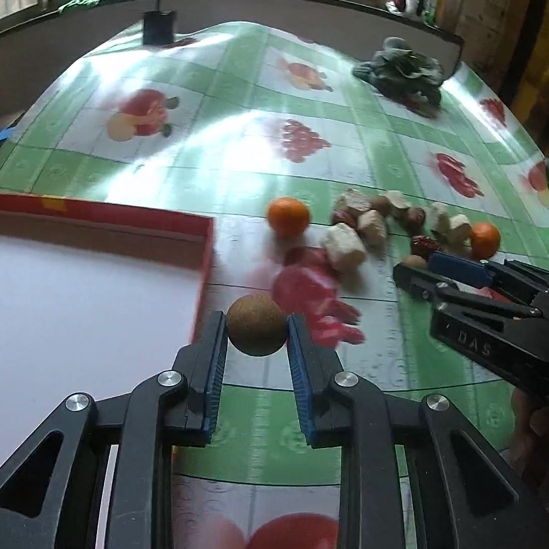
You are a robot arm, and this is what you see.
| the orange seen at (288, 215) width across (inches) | 1.3 |
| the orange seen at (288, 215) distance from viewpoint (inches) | 8.8 |
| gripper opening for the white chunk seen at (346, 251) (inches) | 1.1 |
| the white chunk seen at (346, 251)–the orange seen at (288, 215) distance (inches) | 2.0 |
